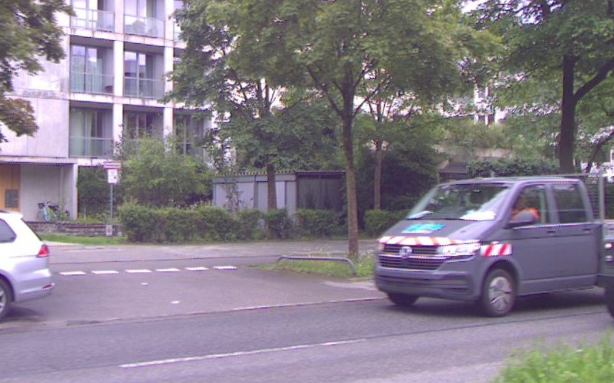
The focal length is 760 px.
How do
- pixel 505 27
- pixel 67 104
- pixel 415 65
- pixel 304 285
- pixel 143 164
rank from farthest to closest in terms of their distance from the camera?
1. pixel 67 104
2. pixel 143 164
3. pixel 505 27
4. pixel 415 65
5. pixel 304 285

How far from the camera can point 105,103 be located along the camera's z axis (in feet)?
124

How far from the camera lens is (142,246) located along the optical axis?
18.5 meters

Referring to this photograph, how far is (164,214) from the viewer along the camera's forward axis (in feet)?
72.5

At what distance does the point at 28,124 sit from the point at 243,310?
506 cm

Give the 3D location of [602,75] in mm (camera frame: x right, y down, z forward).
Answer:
(9414, -3659, 27285)

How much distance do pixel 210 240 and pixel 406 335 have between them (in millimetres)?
13208

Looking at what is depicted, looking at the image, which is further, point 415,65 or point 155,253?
point 155,253

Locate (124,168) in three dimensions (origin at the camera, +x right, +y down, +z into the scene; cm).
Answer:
(-711, -86, 2901)

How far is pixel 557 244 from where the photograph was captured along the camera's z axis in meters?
11.9

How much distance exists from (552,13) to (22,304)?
14530 millimetres

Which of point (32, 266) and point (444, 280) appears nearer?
point (32, 266)

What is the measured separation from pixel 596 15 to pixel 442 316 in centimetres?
1053

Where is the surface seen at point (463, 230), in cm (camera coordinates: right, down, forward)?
(217, 53, 1157)

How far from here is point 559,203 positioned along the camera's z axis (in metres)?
12.7

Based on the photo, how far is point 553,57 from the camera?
24946mm

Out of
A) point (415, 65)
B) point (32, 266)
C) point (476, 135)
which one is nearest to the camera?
point (32, 266)

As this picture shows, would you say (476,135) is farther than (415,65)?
Yes

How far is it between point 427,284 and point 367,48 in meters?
4.41

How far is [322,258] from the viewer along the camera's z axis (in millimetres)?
16853

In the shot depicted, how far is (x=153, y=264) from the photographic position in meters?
15.2

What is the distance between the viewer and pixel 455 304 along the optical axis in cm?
1159

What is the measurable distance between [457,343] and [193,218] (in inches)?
602
